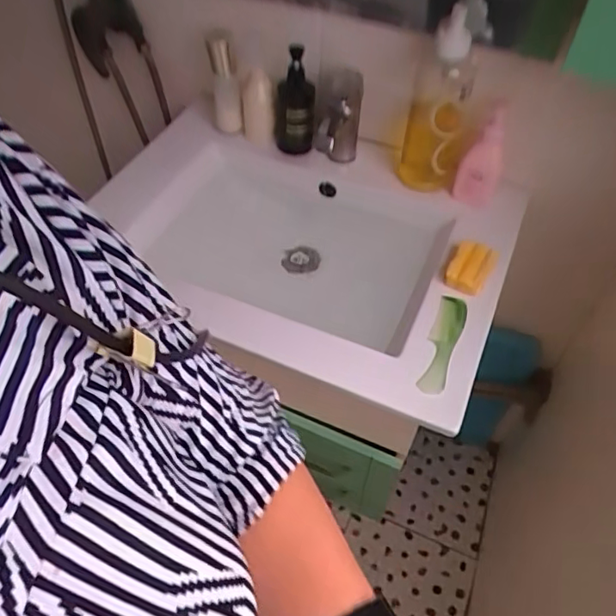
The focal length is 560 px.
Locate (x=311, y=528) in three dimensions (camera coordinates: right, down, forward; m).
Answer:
(0.002, 0.135, 0.341)

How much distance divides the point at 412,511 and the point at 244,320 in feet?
2.824

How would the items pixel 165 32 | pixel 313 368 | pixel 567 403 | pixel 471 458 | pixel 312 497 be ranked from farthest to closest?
pixel 471 458 → pixel 567 403 → pixel 165 32 → pixel 313 368 → pixel 312 497

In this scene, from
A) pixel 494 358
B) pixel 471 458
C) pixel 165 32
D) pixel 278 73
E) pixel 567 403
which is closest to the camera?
pixel 278 73

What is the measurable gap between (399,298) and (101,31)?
683 millimetres

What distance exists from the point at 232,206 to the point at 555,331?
2.361 feet

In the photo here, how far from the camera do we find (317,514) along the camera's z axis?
1.147 ft

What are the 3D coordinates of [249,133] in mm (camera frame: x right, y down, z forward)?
(-92, -276, 887)

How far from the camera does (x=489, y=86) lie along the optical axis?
725 millimetres

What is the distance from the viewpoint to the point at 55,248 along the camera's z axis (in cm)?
21.2

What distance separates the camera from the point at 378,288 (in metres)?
1.027

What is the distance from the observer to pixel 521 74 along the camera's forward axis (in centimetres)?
69.2

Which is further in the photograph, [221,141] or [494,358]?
[494,358]

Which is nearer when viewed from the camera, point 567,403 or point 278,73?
point 278,73

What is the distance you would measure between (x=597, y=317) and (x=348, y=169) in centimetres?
61.5

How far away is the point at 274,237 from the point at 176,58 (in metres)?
0.321

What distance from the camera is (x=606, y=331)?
1128 millimetres

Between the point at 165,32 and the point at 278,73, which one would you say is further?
the point at 165,32

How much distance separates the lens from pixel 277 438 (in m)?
0.373

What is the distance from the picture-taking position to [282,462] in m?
0.362

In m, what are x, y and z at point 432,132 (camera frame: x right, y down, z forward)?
(0.165, -0.234, 0.743)

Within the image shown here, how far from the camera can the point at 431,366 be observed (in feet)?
2.191

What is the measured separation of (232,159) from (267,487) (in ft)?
2.239
